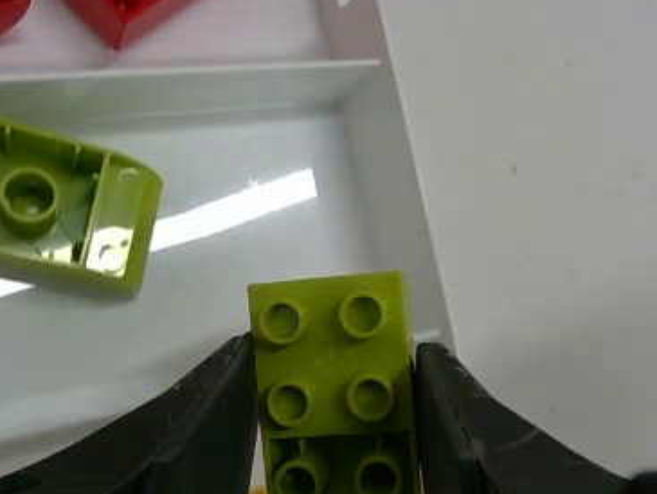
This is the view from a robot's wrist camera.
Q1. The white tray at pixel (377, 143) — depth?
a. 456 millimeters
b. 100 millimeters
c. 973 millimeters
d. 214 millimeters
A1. d.

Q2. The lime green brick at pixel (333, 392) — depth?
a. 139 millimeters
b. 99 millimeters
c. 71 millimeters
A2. a.

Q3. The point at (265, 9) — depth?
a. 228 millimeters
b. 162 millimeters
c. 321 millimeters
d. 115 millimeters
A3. a.

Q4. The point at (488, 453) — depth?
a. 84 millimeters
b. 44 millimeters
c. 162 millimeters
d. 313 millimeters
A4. a.

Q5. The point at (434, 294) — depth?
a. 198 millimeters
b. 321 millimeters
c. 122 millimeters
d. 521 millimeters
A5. a.

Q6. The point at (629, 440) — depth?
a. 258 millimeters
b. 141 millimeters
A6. a.

